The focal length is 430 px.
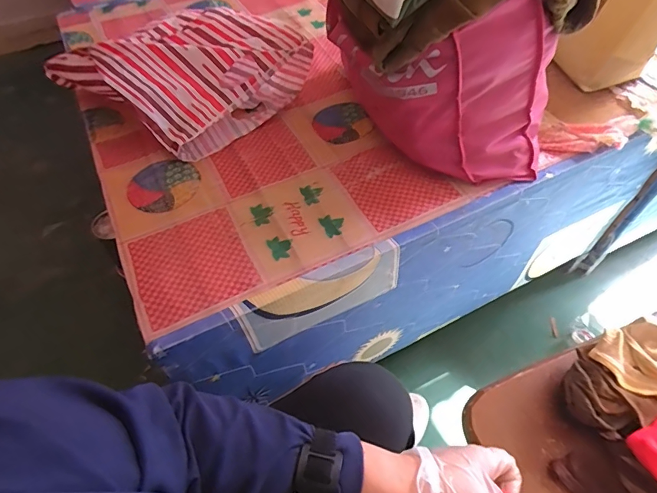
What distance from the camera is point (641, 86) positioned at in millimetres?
781

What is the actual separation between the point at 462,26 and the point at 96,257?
45.23 inches

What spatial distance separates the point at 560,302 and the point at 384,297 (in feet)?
2.12

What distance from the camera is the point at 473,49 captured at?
19.26 inches

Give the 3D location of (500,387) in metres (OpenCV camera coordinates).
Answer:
(0.219, 0.180, 0.544)

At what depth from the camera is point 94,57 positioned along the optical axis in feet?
2.28

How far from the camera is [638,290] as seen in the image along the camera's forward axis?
107.9cm

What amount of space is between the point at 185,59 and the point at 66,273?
2.584 ft

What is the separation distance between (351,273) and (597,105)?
57.1cm

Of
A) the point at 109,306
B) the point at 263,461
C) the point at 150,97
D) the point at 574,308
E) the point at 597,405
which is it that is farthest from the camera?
the point at 109,306

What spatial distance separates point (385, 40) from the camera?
49.0cm

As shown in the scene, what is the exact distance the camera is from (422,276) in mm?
679

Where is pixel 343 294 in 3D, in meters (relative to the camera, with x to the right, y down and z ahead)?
(0.021, 0.067, 0.595)

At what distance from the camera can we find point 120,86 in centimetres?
67.9

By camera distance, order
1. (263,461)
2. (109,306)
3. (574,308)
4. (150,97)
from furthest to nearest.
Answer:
(109,306), (574,308), (150,97), (263,461)

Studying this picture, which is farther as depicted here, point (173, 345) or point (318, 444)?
point (173, 345)

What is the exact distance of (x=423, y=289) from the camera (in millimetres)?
714

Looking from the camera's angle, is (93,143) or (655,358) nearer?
(655,358)

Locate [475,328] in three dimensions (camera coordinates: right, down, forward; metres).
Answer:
(0.356, 0.199, 1.037)

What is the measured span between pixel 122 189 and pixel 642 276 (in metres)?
1.20

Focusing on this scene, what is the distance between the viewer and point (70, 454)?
0.22 metres

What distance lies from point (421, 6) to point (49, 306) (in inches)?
48.64

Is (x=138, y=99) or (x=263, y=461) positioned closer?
(x=263, y=461)
